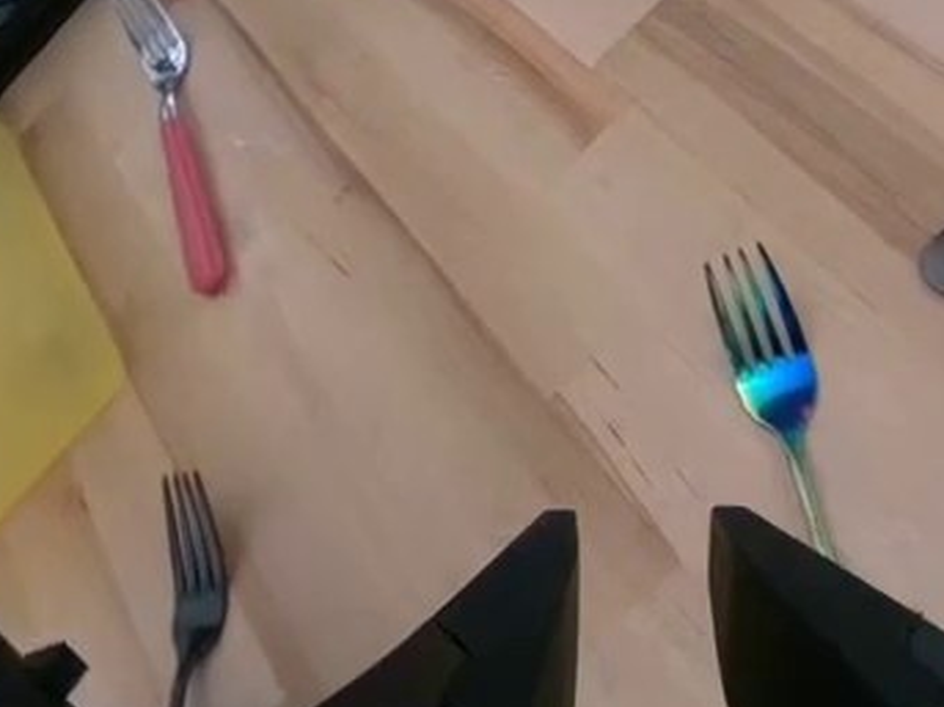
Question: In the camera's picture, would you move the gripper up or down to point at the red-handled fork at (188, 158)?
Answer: Up.

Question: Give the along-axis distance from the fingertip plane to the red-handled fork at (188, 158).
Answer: 328 millimeters.

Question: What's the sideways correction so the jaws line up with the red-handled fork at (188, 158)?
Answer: Left 188 millimeters.

